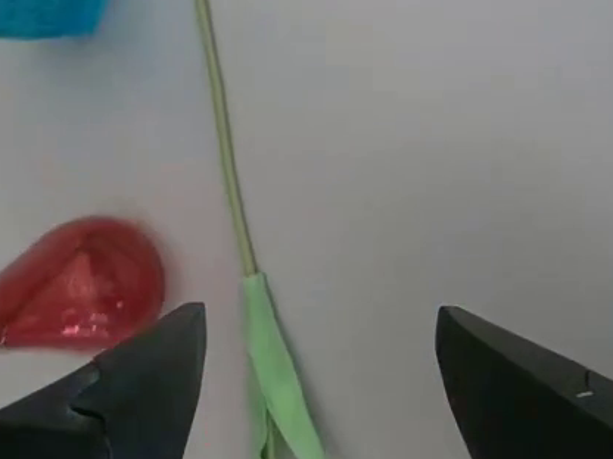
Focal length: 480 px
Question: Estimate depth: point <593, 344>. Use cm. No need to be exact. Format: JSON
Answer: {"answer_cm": 18}

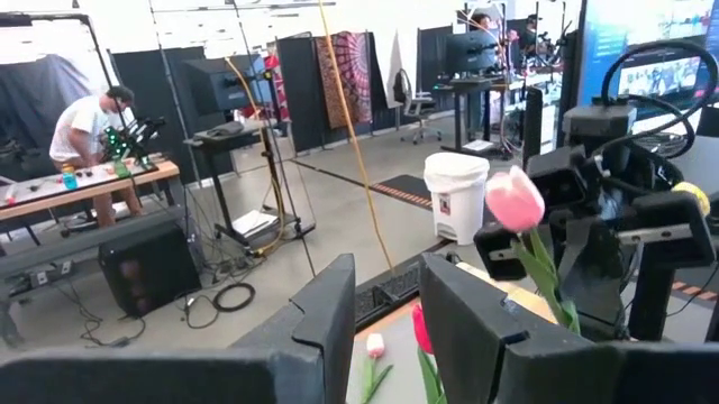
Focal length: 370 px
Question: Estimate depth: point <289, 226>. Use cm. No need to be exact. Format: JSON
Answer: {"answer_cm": 311}

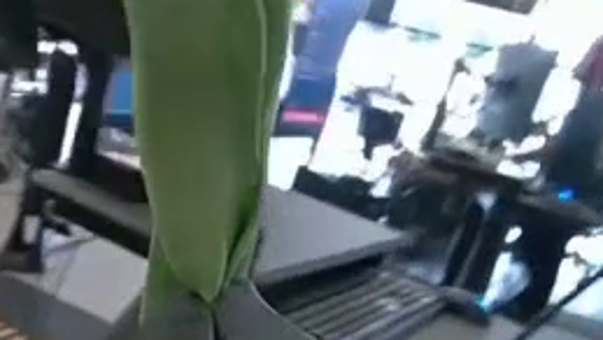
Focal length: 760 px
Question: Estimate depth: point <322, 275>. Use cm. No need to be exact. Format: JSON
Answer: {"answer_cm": 126}

